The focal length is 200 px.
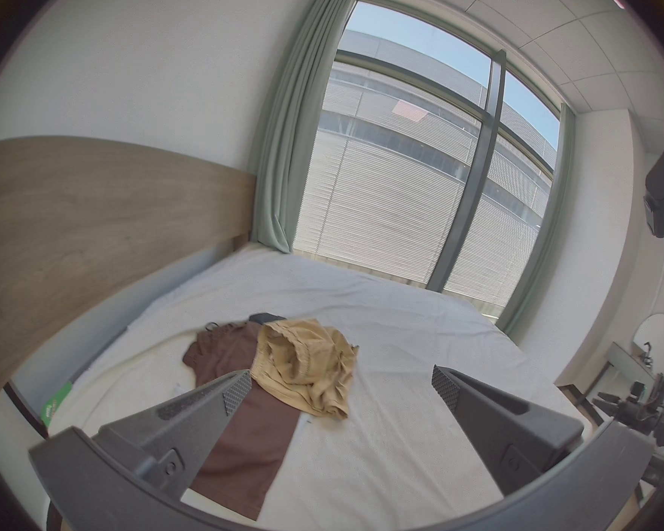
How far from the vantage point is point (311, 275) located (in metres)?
1.128

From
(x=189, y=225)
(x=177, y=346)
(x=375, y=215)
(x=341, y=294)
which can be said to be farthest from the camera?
(x=375, y=215)

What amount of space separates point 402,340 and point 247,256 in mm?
938

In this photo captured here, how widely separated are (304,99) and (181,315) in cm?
138.5

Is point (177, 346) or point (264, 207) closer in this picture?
point (177, 346)

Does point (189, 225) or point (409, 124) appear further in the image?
point (409, 124)

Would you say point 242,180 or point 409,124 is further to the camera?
point 409,124

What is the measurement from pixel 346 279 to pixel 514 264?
1793 millimetres

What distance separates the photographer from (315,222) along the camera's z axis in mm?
1450

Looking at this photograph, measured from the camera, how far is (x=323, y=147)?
129.2 centimetres

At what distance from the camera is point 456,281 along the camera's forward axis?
1.569m

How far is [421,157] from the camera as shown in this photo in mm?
1350

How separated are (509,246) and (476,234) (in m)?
0.473

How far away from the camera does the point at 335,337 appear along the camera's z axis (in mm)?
559

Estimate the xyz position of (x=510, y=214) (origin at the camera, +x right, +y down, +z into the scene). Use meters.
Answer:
(1.665, -0.501, 1.384)

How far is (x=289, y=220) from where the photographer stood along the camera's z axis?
1345 mm

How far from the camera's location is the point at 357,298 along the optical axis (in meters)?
1.013

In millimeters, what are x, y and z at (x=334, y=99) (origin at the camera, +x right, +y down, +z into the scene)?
(11, -1231, 1191)

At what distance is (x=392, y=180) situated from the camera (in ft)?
4.579

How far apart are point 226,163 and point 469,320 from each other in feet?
5.913

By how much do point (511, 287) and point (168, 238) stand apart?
2696 millimetres

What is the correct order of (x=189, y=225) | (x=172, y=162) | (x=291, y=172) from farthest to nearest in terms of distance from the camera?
1. (x=291, y=172)
2. (x=189, y=225)
3. (x=172, y=162)

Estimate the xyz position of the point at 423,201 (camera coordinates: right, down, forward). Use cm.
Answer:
(74.2, -52.8, 146.0)
